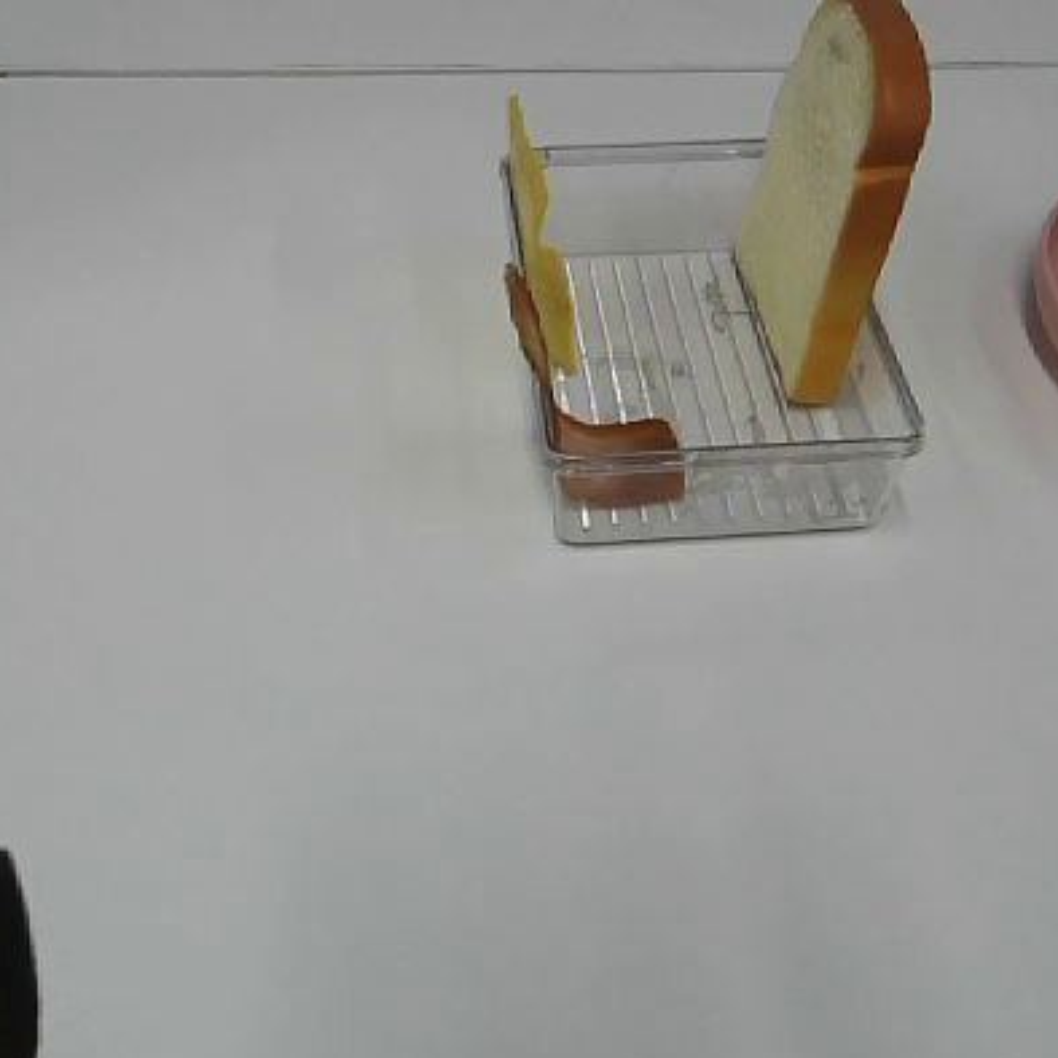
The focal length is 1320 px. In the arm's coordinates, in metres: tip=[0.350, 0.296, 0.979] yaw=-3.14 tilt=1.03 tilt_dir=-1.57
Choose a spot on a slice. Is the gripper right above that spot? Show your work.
Slice: at (852, 108)
Going straight down, the gripper lands: below the image
Gap right in the image ≈ 0.105 m
Gap up in the image ≈ 0.368 m
Image right, in the arm's axes = (cos(yaw), sin(yaw)) = (cos(-3.14), sin(-3.14)) = (-1.000, -0.002)
Image up, in the arm's axes = (-sin(yaw), cos(yaw)) = (0.002, -1.000)
Move = gap right × image right + gap up × image up = 0.105 × (-1.000, -0.002) + 0.368 × (0.002, -1.000) = (-0.104, -0.368) m
Target = tip + move = (0.350, 0.296) + (-0.104, -0.368) = (0.246, -0.072) m
Distance to move = √((-0.104)² + (-0.368)²) = 0.382 m
Lined up (within 0.02 m)? 0.382 ≥ 0.02, so no
